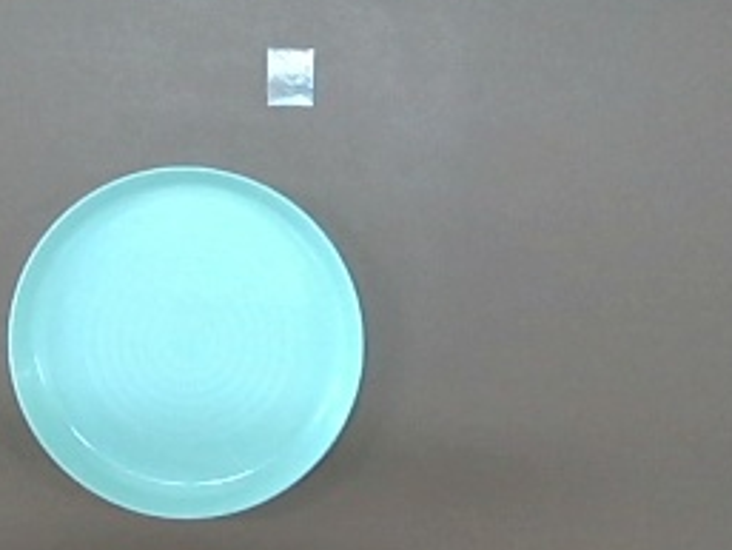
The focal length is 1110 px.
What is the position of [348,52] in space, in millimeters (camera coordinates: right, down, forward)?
(-10, -115, 581)

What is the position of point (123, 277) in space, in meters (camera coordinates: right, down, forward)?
(-0.128, 0.002, 0.575)

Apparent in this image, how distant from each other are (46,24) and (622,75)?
0.985ft

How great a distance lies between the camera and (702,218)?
60.3cm

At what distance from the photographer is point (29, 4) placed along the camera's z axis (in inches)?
22.22

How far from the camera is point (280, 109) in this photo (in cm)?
58.0

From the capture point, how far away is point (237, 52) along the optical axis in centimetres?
57.6

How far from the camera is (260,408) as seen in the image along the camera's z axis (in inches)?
23.02

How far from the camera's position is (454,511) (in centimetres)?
60.2

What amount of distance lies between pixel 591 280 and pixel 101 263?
0.853 feet

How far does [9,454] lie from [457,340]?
0.248m

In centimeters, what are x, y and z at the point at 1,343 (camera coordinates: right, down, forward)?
(-19.5, 3.7, 57.5)

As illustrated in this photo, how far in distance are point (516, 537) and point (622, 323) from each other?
0.129 metres

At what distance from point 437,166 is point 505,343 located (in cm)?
10.1

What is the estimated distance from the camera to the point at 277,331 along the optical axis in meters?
0.583

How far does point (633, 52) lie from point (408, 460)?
0.803 feet

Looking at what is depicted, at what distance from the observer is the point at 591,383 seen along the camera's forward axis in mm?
604

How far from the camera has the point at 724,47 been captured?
59.8 cm
